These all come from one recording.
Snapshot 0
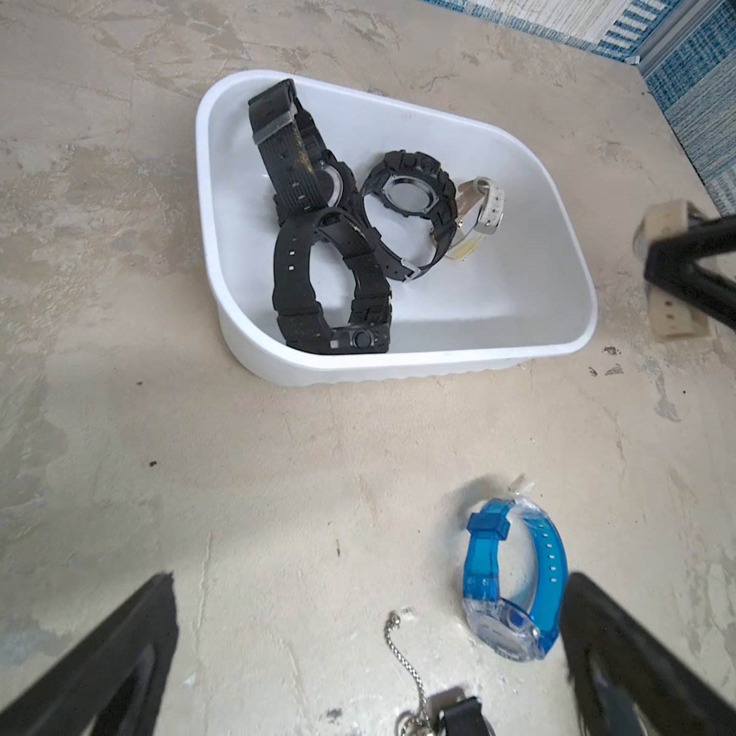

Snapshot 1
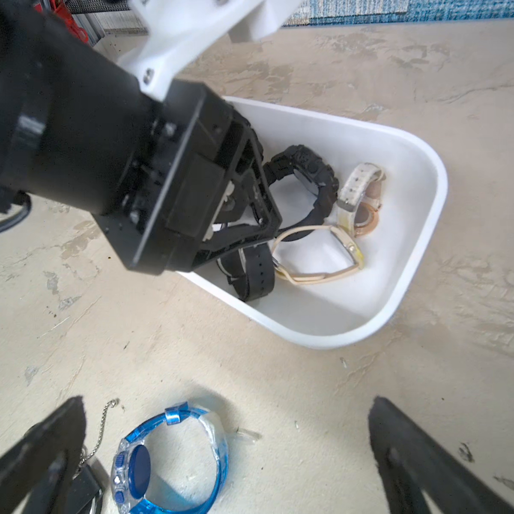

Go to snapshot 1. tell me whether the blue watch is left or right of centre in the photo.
left

